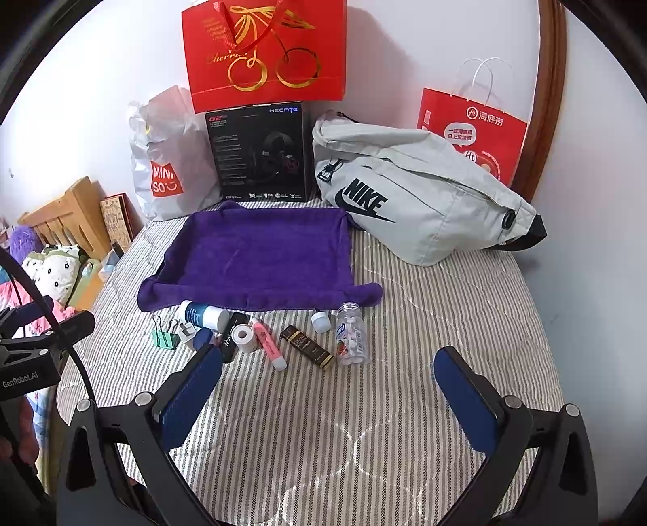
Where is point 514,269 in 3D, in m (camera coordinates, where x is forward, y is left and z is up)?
(0.416, -0.390, 0.012)

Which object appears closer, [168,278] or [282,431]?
[282,431]

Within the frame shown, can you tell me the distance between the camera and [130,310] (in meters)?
0.35

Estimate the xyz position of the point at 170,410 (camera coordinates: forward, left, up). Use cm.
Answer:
(6.1, 5.2, -4.4)

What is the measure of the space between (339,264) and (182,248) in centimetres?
30.9

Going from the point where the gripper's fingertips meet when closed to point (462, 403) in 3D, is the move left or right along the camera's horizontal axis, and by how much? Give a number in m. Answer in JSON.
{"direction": "right", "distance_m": 0.051}

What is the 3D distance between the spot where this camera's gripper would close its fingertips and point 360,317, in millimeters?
202

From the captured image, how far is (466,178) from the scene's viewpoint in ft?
0.94

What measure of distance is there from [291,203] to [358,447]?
0.50m

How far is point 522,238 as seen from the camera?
1.172ft

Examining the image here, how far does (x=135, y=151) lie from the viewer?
0.38 m

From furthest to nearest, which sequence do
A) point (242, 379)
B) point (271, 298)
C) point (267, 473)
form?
point (271, 298), point (242, 379), point (267, 473)

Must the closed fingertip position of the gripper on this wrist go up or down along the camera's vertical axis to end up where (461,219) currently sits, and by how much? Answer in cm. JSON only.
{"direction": "up", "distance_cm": 11.8}

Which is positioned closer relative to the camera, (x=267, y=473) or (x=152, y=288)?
(x=267, y=473)

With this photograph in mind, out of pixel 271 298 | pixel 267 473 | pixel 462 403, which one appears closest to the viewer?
pixel 462 403

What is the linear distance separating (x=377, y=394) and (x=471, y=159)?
46.9 centimetres

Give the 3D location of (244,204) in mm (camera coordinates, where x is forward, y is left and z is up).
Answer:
(561, 203, 173)

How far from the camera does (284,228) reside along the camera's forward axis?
48.1cm

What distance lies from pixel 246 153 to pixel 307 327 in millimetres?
385

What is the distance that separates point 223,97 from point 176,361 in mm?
483

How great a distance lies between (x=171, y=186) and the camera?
43.8 cm

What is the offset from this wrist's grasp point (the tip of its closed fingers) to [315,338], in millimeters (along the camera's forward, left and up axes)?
(204, 19, -49)

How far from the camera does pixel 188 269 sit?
414 mm

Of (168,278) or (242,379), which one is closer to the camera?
(242,379)

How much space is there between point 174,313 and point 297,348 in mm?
222

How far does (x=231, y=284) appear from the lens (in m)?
0.39

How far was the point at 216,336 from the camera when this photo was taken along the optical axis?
319 millimetres
